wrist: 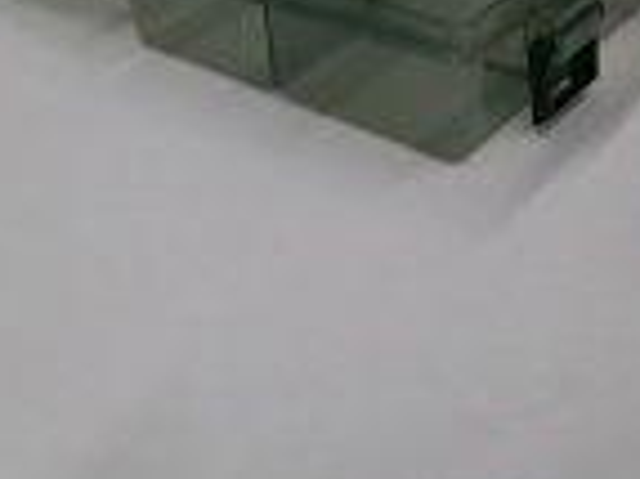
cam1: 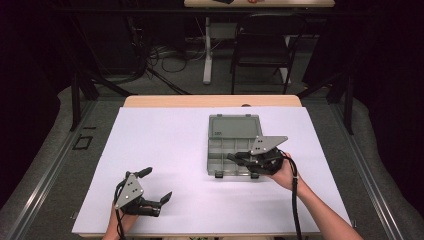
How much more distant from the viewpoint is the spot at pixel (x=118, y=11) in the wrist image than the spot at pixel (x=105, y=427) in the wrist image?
146mm
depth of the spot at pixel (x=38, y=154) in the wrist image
278mm
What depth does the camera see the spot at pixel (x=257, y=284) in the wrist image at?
229mm
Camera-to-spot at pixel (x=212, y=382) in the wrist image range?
206mm
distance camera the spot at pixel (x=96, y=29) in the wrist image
336mm
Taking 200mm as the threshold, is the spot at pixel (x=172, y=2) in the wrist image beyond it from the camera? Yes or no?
Yes
